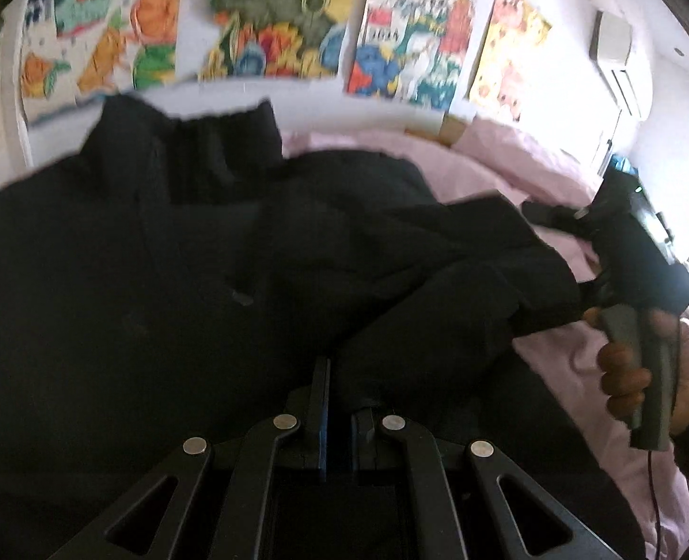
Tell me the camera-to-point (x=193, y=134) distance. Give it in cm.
about 26.7 cm

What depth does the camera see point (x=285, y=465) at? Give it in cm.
about 6.3 cm

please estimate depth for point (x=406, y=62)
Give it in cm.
about 43.5 cm

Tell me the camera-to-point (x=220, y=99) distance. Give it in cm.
about 35.9 cm

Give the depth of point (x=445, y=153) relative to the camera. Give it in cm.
about 39.4 cm

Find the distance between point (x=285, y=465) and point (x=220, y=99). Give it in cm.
about 47.4 cm

